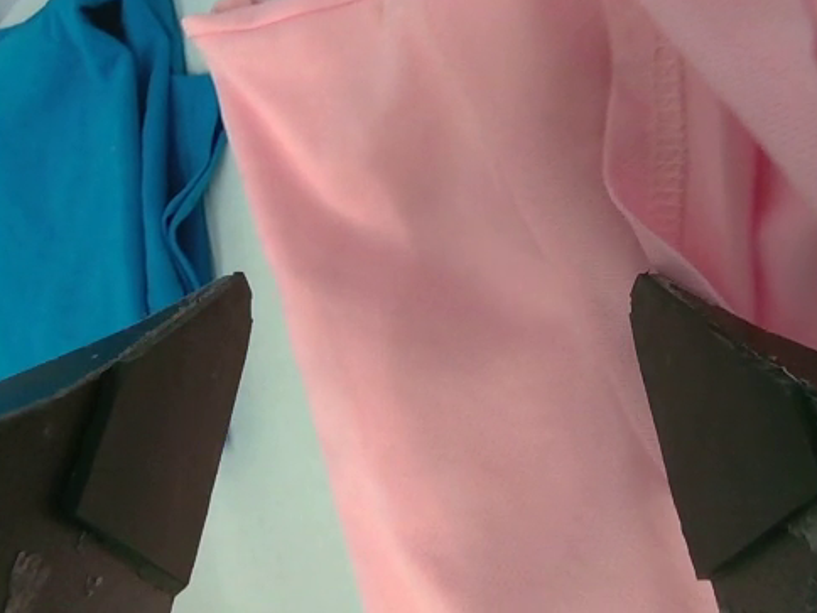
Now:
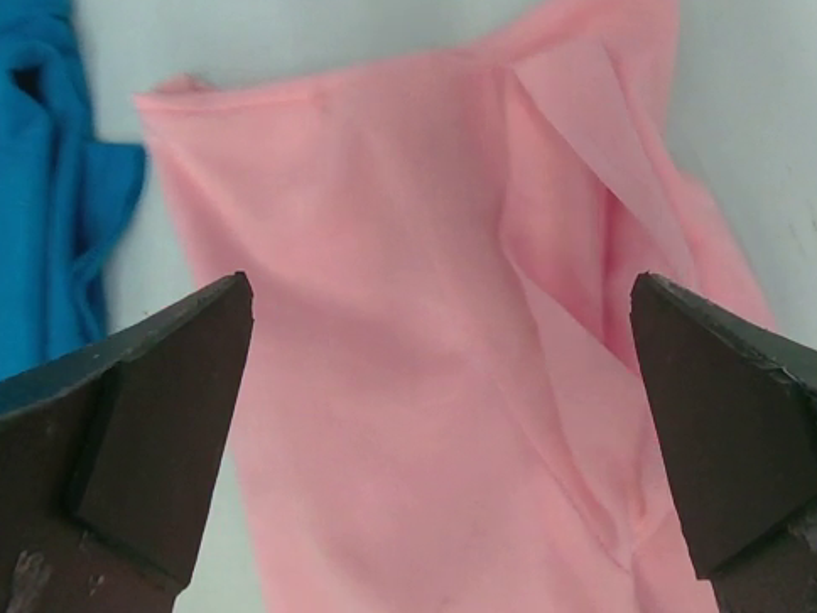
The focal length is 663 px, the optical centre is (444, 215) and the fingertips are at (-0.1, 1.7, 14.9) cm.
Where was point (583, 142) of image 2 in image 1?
[676, 10]
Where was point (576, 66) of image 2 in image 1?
out of view
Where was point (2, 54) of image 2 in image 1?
out of view
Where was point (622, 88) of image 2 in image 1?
out of view
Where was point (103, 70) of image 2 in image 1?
out of view
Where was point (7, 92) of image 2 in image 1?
[85, 32]
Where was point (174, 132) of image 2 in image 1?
[229, 57]
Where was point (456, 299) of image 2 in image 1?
[544, 244]
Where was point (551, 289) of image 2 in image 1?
[667, 232]
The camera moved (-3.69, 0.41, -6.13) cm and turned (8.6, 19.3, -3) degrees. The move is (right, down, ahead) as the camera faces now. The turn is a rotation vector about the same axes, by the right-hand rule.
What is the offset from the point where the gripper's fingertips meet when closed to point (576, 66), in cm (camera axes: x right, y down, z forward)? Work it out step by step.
Same point in image 1: out of view, so can't triangulate
Estimated depth ≈ 20.6 cm
Right of the camera = (x - centre x) · depth / focal length = (576 - 444) · 20.6 / 663 = 4.1 cm
Down from the camera = (y - centre y) · depth / focal length = (66 - 215) · 20.6 / 663 = -4.6 cm
From the fingertips = (right, down, depth) - fingertips = (4.1, -4.6, 20.6) - (-0.1, 1.7, 14.9) = (4.2, -6.3, 5.7) cm
Would closing now pinch that exact spot? no
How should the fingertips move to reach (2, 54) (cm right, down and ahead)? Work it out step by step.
Same point in image 1: out of view, so can't triangulate
Estimated depth ≈ 26.5 cm
Right of the camera ≈ -18.0 cm
Down from the camera ≈ -6.5 cm
From the fingertips = (right, down, depth) - fingertips = (-18.0, -6.5, 26.5) - (-0.1, 1.7, 14.9) = (-17.9, -8.2, 11.6) cm
Would closing now pinch that exact spot? no
